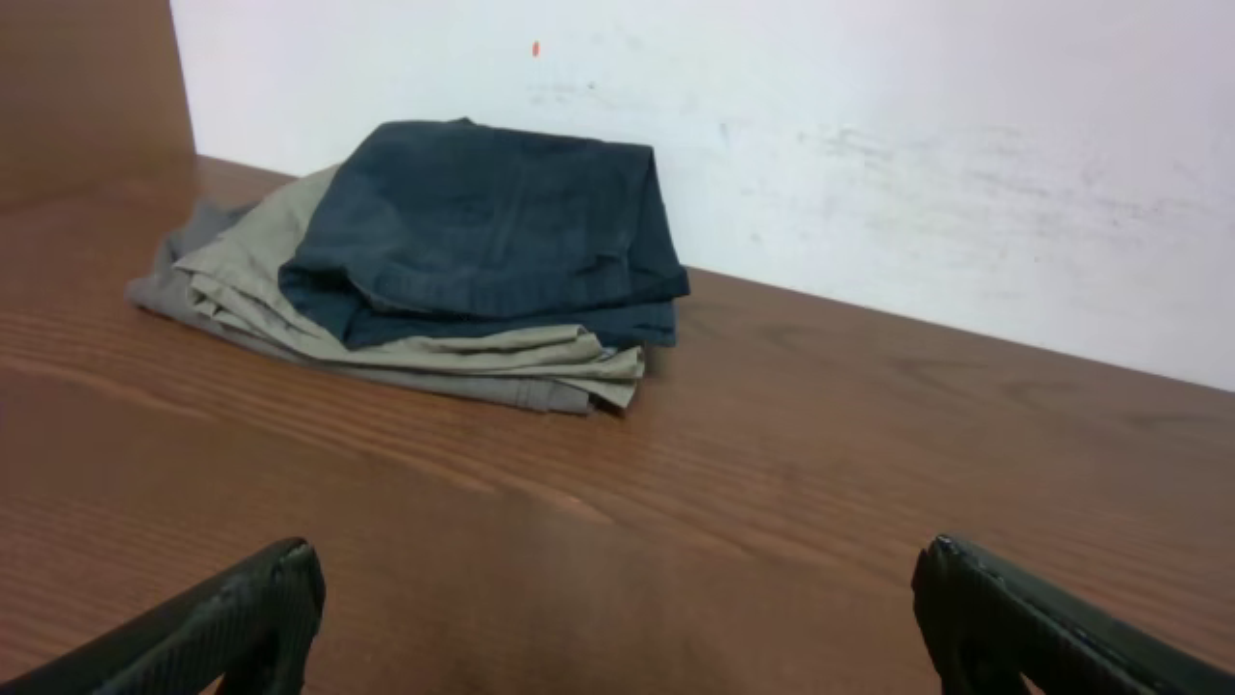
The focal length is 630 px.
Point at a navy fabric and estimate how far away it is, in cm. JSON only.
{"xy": [487, 232], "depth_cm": 42.8}
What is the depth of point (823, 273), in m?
0.59
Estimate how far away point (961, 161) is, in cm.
52.1
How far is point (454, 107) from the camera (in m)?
0.57
